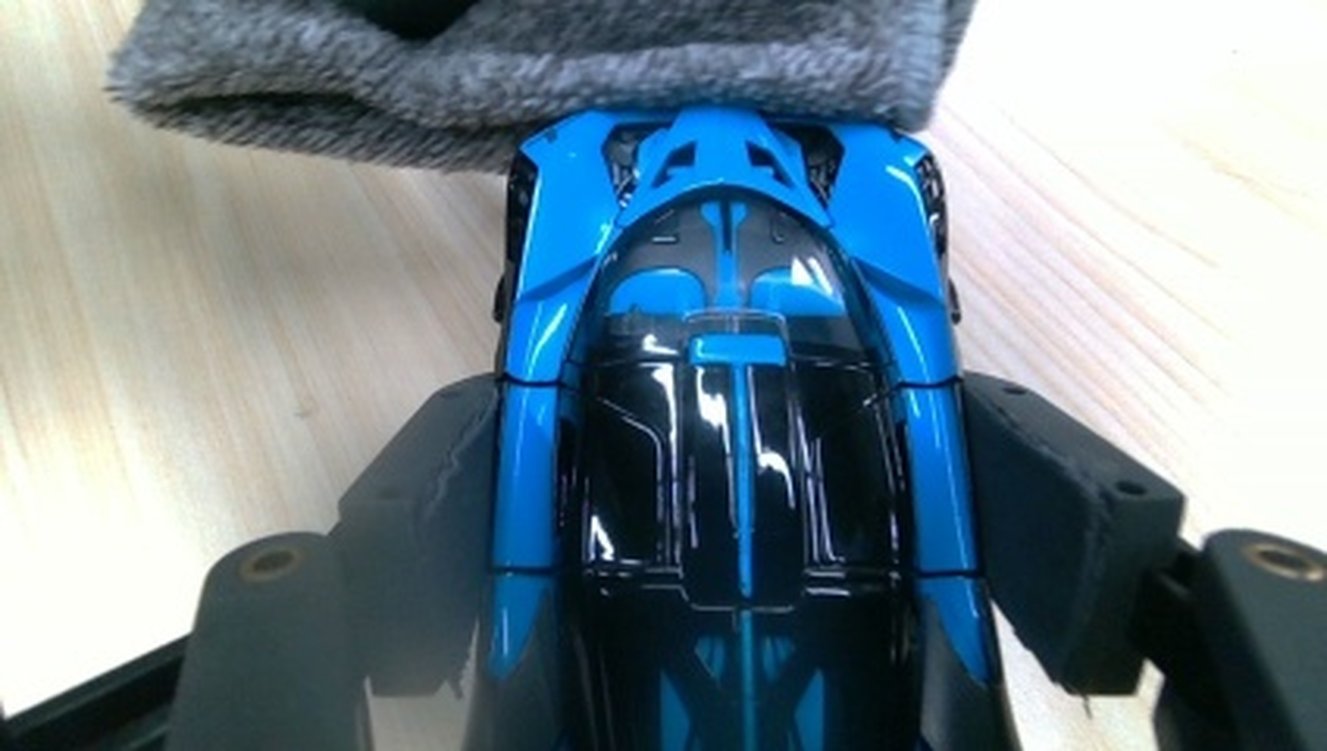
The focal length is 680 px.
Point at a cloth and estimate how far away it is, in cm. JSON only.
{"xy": [517, 73], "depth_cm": 11.7}
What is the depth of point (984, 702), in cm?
7.1
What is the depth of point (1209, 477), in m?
0.15
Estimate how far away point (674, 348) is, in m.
0.08
